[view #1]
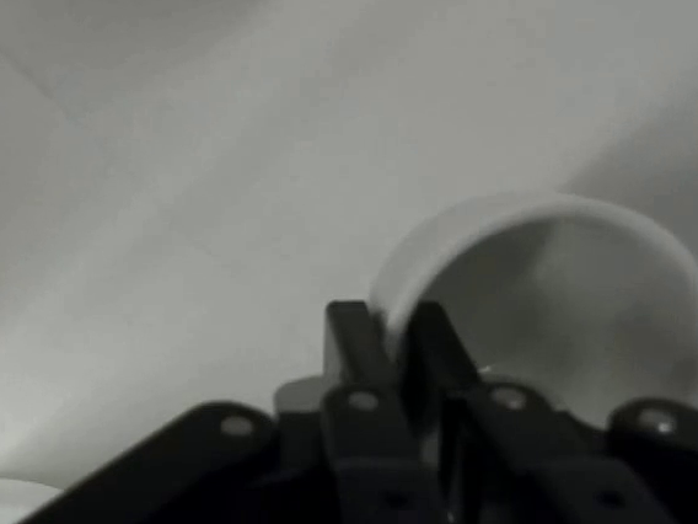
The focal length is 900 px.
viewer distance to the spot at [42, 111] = 23 centimetres
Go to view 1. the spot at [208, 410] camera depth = 12 centimetres
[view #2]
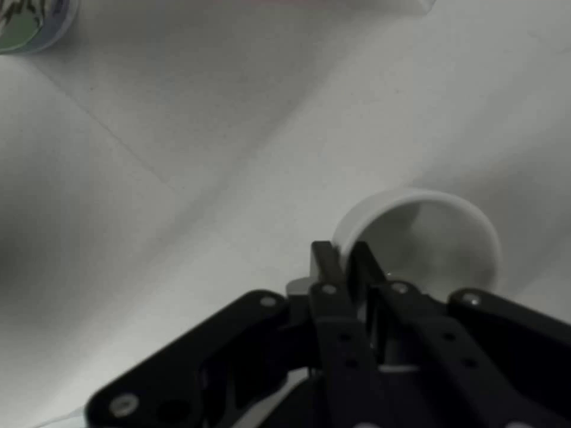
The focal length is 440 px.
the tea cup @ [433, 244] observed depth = 23 centimetres
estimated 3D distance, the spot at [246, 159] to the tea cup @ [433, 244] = 10 centimetres
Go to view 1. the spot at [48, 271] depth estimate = 24 centimetres
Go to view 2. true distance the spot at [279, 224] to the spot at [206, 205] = 4 centimetres
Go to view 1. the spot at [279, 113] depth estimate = 24 centimetres
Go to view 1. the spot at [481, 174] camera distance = 25 centimetres
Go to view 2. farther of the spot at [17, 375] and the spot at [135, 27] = the spot at [17, 375]
